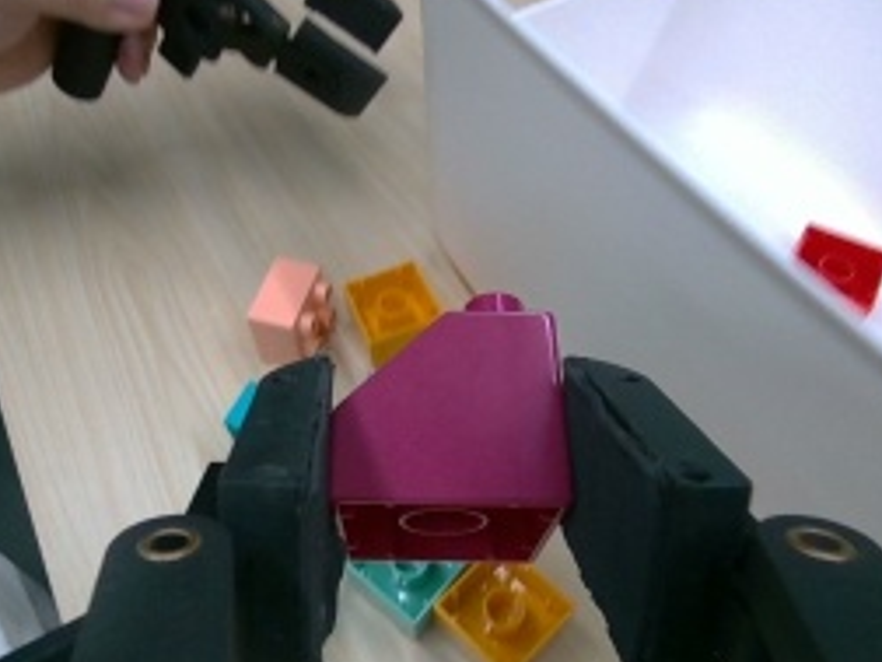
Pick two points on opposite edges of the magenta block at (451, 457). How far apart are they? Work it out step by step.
Physical size ≈ 3.6 cm
Endpoints: (451, 313), (451, 558)
Size in the image = 558 - 313 = 245 px
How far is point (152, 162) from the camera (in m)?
0.388
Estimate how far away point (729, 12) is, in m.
0.322
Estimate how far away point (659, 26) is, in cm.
32.8
